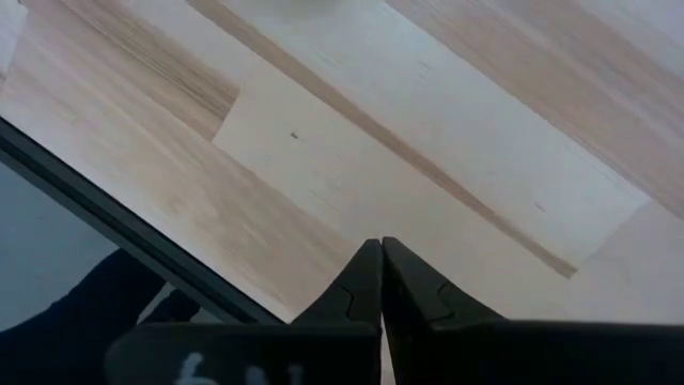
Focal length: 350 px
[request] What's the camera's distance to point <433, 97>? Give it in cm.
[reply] 13.4
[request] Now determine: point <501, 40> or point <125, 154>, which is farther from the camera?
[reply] point <125, 154>
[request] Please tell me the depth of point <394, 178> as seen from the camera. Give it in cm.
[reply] 14.3
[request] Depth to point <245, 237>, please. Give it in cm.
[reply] 16.1
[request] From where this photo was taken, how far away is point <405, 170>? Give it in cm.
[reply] 14.2
